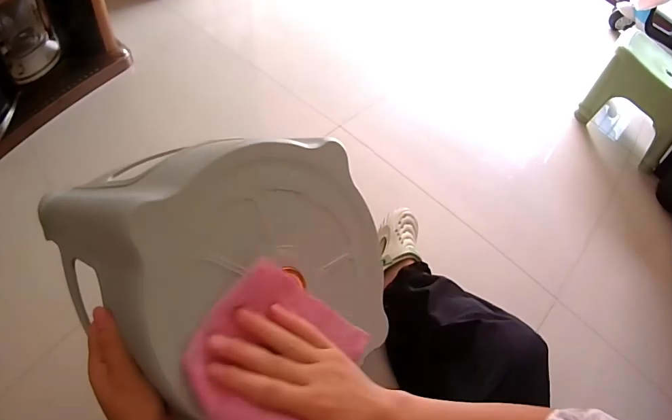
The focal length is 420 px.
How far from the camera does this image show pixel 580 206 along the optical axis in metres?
1.12

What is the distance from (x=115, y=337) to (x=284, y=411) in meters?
0.13

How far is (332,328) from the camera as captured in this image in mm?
354

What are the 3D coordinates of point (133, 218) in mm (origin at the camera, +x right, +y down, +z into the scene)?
(-127, 5, 242)

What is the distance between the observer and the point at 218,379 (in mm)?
261

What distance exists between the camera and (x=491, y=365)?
0.56m

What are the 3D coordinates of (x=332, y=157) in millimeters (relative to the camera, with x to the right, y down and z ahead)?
(-3, -46, 364)

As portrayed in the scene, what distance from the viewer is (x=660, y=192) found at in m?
1.15

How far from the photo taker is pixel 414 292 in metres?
0.78

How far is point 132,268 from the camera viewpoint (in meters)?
0.25

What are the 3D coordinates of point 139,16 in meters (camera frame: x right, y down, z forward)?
(-0.831, -0.809, 1.488)

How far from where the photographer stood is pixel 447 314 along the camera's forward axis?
0.69 meters

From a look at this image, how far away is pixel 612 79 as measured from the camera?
1166 mm
